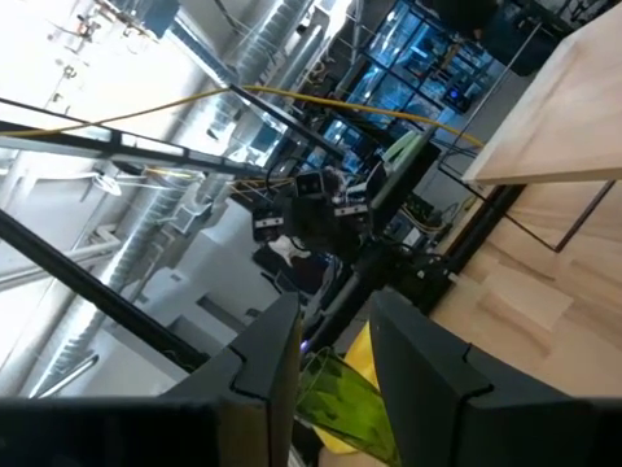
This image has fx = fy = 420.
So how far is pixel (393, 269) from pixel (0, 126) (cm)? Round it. roughly 170 centimetres
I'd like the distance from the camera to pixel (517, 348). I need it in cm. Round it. roughly 47 centimetres
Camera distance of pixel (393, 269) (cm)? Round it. roughly 76 centimetres
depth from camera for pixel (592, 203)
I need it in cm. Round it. roughly 52 centimetres
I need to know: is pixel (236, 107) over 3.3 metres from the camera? yes
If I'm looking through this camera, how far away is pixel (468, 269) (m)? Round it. roughly 0.72 metres
